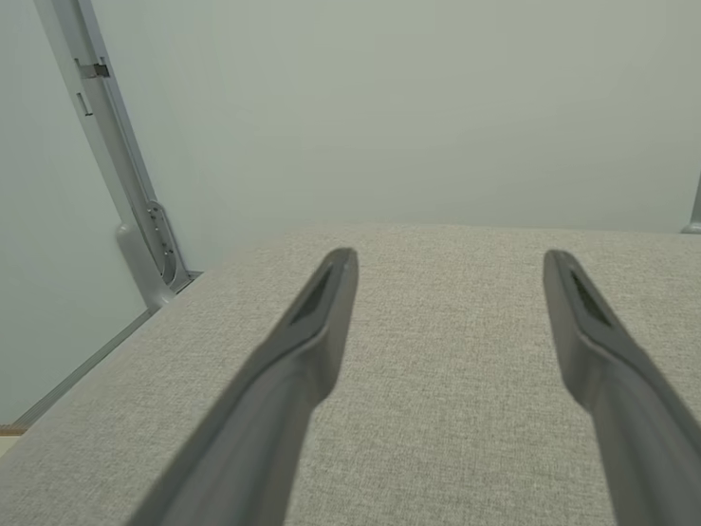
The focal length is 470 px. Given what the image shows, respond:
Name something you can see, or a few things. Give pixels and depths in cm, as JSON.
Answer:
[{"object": "pale wall", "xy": [437, 55], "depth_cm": 64.6}]

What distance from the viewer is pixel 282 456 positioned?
0.072m

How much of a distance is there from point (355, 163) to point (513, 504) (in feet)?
2.123

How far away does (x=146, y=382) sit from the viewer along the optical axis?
1.107 ft

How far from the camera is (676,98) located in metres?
0.554

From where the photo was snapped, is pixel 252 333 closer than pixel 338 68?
Yes

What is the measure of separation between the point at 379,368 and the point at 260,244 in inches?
10.07

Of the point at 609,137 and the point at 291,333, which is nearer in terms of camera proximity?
the point at 291,333

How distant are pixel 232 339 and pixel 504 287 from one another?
0.659 ft

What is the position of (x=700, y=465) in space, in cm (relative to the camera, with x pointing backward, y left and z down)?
(-5.4, -4.6, 2.7)

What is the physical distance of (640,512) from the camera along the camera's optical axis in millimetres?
57

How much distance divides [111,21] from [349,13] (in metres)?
0.410

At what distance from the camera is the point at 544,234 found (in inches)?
16.35

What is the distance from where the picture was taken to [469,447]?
0.231m

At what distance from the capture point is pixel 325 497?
8.98 inches

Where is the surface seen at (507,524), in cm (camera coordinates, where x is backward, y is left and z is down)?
(-19.6, -6.8, 11.4)

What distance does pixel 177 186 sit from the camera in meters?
0.943

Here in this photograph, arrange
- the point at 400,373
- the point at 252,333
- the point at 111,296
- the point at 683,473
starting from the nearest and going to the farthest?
the point at 683,473, the point at 400,373, the point at 252,333, the point at 111,296
